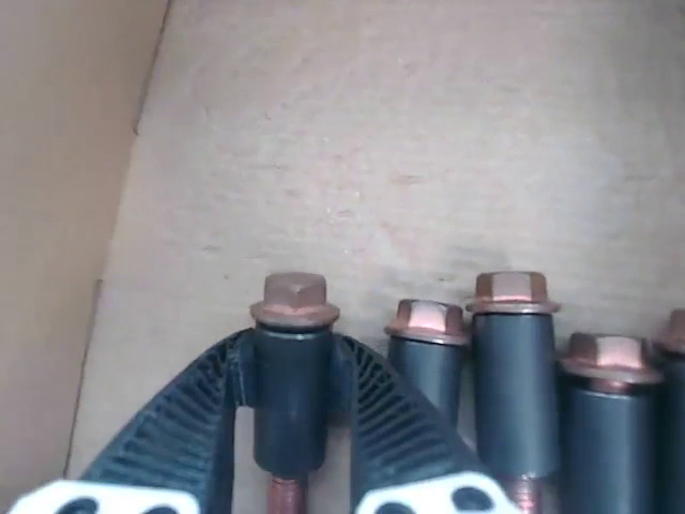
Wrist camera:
Q1. How far does the camera sit from the sleeve at (291,411)?
A1. It's roughly 0.115 metres from the lens.

Q2. Estimate how far from the lens pixel (179,341) is.
A2. Estimated at 0.159 metres.

Q3. Between the sleeve at (291,411) and pixel (435,145), what's the distance?
A3. 0.088 metres

Q4. which one closer to camera, pixel (340,489) or pixel (77,487)?
A4. Pixel (77,487), I think.

Q5. Is pixel (448,438) less than 0.07 metres away from where the picture was taken? Return a boolean.
A5. false

Q6. How far is pixel (628,345) from where the picture was taken?
A6. Pixel (628,345) sits about 0.111 metres away.

Q7. Quick one: depth of pixel (629,222)?
A7. Pixel (629,222) sits about 0.131 metres away.

